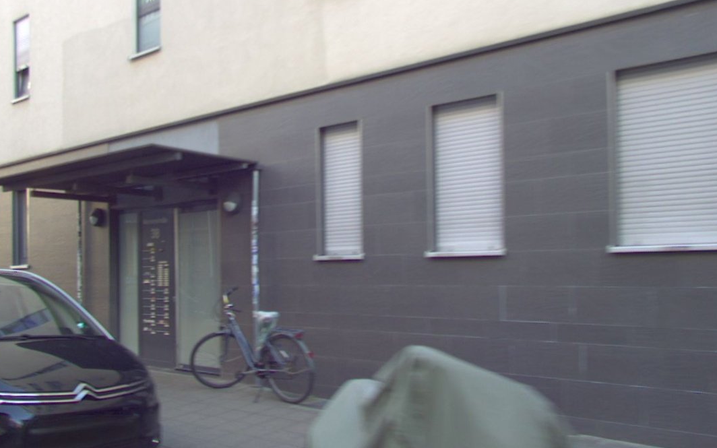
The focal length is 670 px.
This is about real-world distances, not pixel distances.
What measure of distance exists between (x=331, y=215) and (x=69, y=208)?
200 inches

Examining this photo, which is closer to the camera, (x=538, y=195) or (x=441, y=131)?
(x=538, y=195)

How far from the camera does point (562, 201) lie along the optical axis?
573 centimetres

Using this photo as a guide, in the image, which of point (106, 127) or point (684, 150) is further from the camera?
point (106, 127)

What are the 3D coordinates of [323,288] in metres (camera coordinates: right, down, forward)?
(-0.39, 0.67, 7.16)

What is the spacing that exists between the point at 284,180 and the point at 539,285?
306 cm

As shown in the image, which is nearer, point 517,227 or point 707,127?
point 707,127

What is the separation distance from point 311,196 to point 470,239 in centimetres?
185

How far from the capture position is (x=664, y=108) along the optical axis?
5430 millimetres

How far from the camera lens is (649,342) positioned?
5.28 m

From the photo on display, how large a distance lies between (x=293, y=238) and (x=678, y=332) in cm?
382

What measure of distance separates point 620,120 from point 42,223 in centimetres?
882

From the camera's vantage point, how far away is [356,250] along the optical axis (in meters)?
7.01

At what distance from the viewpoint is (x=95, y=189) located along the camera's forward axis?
8.10 meters

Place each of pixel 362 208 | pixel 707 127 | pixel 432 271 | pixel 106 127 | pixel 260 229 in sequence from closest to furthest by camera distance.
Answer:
1. pixel 707 127
2. pixel 432 271
3. pixel 362 208
4. pixel 260 229
5. pixel 106 127

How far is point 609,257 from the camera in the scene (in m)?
5.54

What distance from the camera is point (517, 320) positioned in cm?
590

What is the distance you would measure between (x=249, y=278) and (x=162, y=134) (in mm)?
2451

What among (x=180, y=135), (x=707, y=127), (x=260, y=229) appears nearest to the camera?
(x=707, y=127)

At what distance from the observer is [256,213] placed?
771 centimetres

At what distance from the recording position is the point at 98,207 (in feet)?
31.6

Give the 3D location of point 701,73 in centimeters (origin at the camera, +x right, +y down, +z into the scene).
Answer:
(251, -107, 528)

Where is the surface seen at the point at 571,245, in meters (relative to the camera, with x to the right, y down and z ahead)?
(1.71, 0.18, 5.67)
